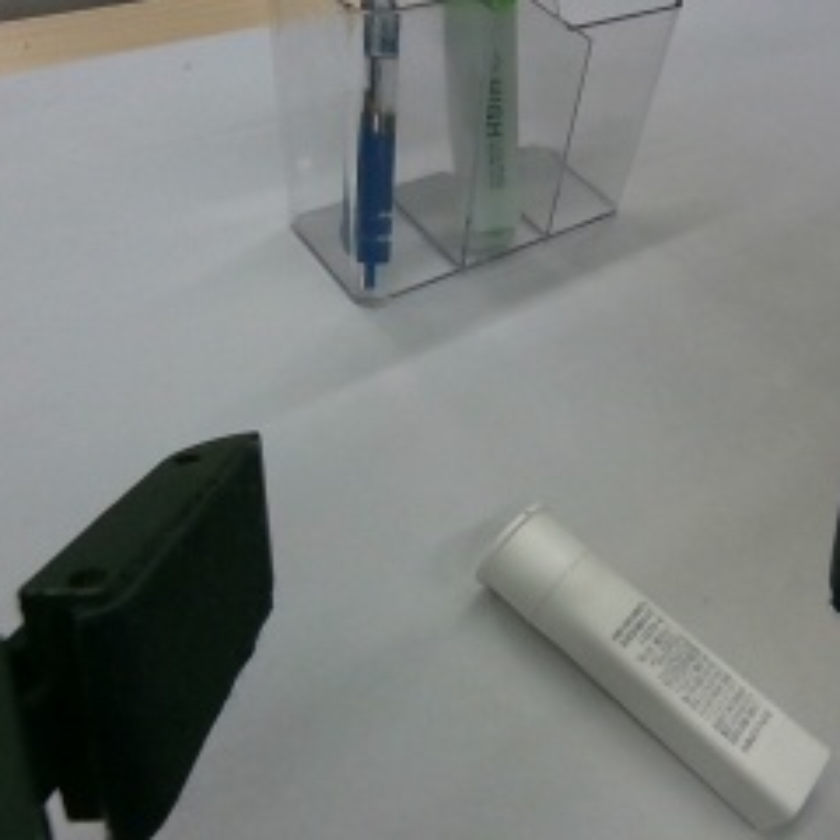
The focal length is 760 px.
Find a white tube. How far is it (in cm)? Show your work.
Pixel: (652, 670)
Edge pixels: (493, 541), (806, 800)
Span in pixels = sqrt((806 - 493)**2 + (800 - 541)**2) = 406 px
Physical span ~ 8.8 cm
Depth = focal length * physical span / span in pixels = 760 * 8.8 / 406 = 16.5 cm
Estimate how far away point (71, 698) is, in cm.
6.4
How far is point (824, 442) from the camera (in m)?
0.254
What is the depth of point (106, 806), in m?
0.066
